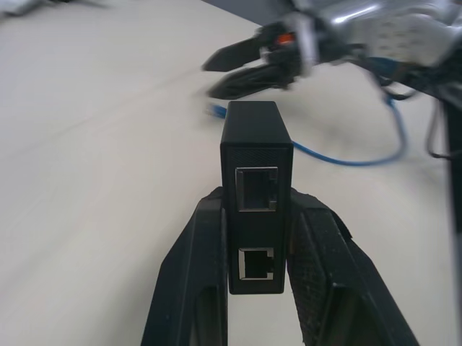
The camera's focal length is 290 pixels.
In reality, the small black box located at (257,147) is 1.9 cm wide.
